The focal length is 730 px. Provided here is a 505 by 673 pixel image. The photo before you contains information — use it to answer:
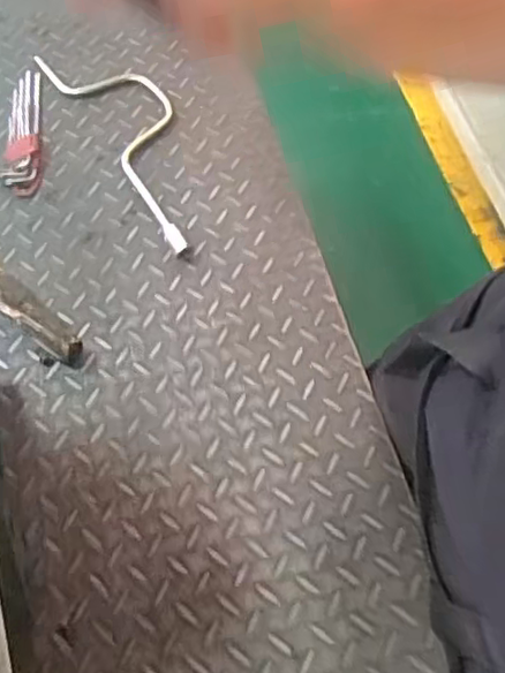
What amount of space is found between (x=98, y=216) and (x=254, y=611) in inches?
18.62

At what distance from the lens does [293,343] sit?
2.821 ft

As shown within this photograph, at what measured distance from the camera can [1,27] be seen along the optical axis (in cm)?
103.8

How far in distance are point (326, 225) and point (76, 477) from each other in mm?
1109

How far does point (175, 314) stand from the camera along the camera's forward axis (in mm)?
872

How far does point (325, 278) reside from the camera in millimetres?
892

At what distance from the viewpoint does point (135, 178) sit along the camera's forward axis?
0.927 m

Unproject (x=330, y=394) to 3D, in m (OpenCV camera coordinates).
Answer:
(0.082, 0.057, 0.834)

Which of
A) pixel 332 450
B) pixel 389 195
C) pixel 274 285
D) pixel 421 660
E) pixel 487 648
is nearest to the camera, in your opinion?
pixel 487 648

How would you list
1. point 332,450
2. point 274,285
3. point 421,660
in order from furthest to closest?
point 274,285 → point 332,450 → point 421,660

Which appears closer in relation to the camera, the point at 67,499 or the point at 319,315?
the point at 67,499

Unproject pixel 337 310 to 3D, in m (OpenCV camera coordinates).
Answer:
(0.097, -0.035, 0.878)

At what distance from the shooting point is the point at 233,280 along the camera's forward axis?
895 millimetres

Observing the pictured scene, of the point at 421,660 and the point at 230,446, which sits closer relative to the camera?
the point at 421,660

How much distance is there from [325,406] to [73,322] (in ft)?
0.982

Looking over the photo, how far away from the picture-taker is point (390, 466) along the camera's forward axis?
2.637ft

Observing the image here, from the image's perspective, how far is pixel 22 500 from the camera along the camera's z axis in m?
0.768

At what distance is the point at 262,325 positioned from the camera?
2.866 ft

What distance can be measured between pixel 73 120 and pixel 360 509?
0.618 metres

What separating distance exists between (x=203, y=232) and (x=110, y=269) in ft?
0.418

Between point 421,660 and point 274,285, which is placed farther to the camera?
point 274,285

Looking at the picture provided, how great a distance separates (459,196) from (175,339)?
3.725 feet

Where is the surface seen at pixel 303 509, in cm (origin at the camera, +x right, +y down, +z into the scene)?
(4.7, 16.5, 78.6)
